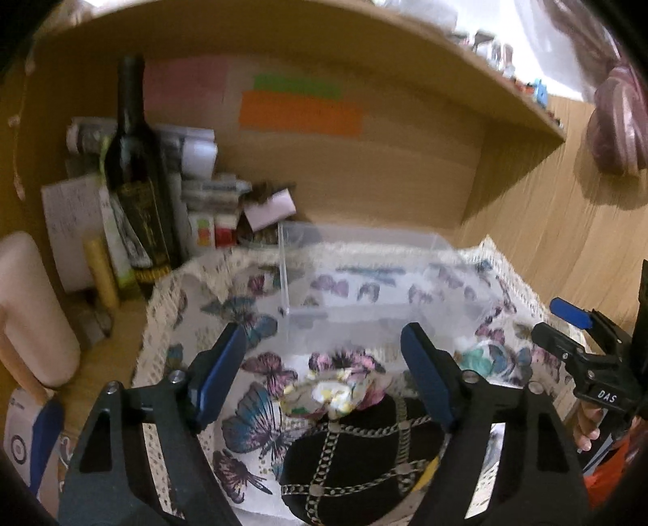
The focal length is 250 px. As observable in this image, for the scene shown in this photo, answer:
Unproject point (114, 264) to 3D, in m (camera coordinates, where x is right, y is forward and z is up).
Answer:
(-0.262, 0.230, -0.004)

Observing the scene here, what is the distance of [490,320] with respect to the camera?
33.5 cm

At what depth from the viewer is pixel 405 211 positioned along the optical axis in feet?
1.657

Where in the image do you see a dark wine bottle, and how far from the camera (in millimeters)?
[138,178], 175 millimeters

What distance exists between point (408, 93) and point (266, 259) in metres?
0.388

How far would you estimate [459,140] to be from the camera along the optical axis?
0.437 meters

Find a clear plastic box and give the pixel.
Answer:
[365, 279]

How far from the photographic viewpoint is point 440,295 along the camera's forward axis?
366mm

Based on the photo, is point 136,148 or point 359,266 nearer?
point 136,148

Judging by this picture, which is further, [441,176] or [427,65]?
[441,176]

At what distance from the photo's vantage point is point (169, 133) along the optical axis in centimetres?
20.9

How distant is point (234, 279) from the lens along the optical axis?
0.300 meters

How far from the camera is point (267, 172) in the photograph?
0.392m

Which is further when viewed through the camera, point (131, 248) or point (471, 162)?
point (471, 162)

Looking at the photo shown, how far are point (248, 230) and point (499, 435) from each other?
41.8cm

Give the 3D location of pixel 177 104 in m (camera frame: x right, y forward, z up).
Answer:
(-0.228, 0.282, 0.246)

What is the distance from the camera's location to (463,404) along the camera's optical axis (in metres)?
0.060

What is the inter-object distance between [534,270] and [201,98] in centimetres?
66.1

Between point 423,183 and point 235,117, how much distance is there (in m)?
0.386
